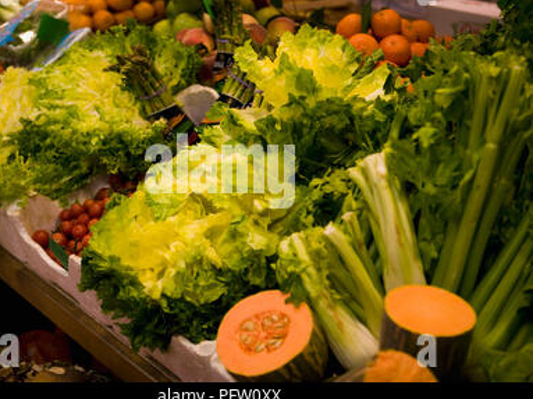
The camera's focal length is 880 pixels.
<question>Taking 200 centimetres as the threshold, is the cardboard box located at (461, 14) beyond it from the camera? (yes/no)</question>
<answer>Yes</answer>
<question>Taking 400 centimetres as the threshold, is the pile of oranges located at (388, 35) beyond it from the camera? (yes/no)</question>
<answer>No</answer>
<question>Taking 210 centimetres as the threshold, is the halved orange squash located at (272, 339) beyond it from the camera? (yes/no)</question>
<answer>No</answer>
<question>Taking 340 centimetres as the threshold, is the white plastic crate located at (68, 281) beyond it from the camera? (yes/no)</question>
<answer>No</answer>
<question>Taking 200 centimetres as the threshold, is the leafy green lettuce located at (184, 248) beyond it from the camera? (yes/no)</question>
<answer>No</answer>
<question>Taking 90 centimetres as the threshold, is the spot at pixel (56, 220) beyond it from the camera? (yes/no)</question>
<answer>Yes</answer>
